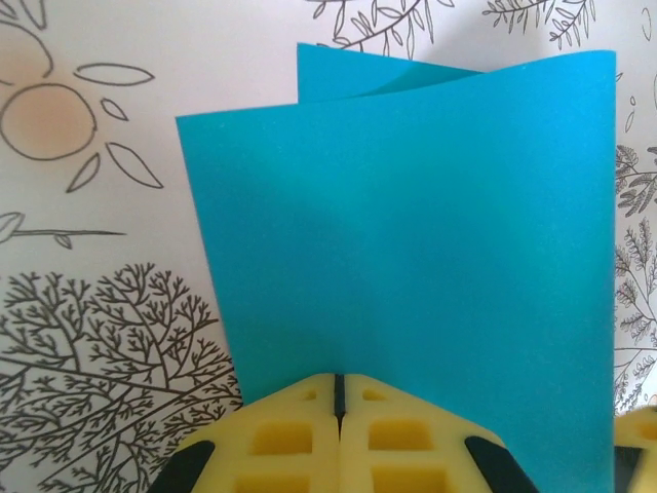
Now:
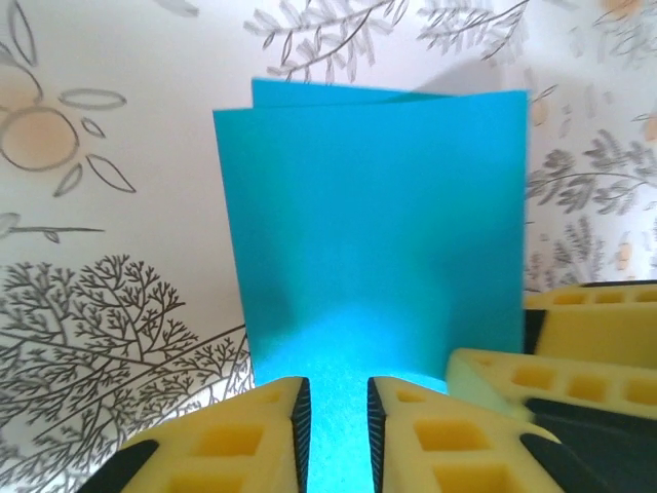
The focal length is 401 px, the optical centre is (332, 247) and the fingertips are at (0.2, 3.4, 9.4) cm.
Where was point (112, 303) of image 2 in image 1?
[133, 321]
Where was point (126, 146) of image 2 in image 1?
[153, 132]
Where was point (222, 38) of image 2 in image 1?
[266, 4]
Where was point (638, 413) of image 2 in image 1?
out of view
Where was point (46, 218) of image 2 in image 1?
[57, 218]
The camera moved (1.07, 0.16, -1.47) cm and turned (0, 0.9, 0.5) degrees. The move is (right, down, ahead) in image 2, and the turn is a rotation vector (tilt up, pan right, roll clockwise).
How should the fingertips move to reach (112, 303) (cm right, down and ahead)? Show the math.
Match in image 1: (133, 321)
Lens distortion: small
Corrected for the turn = (133, 321) rotated by (0, -0.9, -0.5) degrees = (126, 323)
Disparity in y = 323 - 303 = 20 px
Pixels from centre = 323 - 247 = 76 px
Depth = (focal length · move down - pixels from centre · move ahead) / disparity = (401 · 0.16 - 76 · (-1.47)) / 20 = (64.16 - (-111.72)) / 20 = 175.88 / 20 = 8.8 cm
Right of the camera = (x - centre x) · depth / focal length = (112 - 332) · 8.8 / 401 = -4.8 cm
Down from the camera = (y - centre y) · depth / focal length = (303 - 247) · 8.8 / 401 = 1.2 cm
From the fingertips = (right, down, depth) - fingertips = (-4.8, 1.2, 8.8) - (0.2, 3.4, 9.4) = (-5.0, -2.2, -0.6) cm
Between the fingers? no
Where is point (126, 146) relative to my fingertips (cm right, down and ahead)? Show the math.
Match in image 1: (153, 132)
Lens distortion: small
Corrected for the turn = (153, 132) rotated by (0, -0.9, -0.5) degrees = (144, 133)
Disparity in x = 144 - 126 = 18 px
Pixels from centre = 144 - 332 = -188 px
Depth = (focal length · move right - pixels from centre · move ahead) / disparity = (401 · 1.07 - (-188) · (-1.47)) / 18 = (429.07 - 276.36) / 18 = 152.71 / 18 = 8.5 cm
Right of the camera = (x - centre x) · depth / focal length = (126 - 332) · 8.5 / 401 = -4.4 cm
Down from the camera = (y - centre y) · depth / focal length = (146 - 247) · 8.5 / 401 = -2.1 cm
From the fingertips = (right, down, depth) - fingertips = (-4.4, -2.1, 8.5) - (0.2, 3.4, 9.4) = (-4.6, -5.5, -0.9) cm
Between the fingers? no
